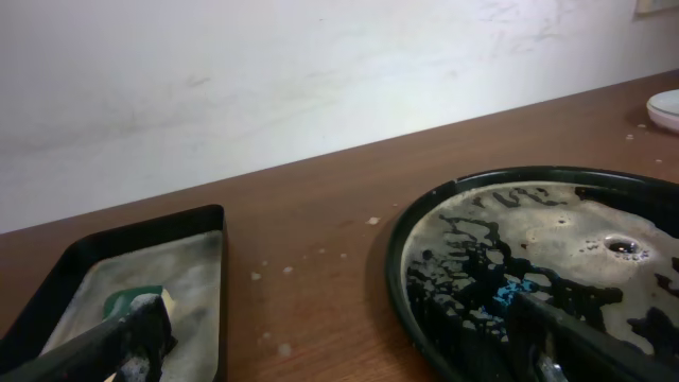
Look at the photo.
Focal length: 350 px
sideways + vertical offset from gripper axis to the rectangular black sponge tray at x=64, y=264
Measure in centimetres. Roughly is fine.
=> Left by 31 centimetres and down by 17 centimetres
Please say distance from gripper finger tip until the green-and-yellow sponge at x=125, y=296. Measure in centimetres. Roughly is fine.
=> 30 centimetres
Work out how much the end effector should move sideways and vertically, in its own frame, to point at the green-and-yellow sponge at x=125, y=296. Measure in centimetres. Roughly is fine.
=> Left by 20 centimetres and down by 15 centimetres
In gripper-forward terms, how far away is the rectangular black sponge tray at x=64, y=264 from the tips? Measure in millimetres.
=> 240 millimetres
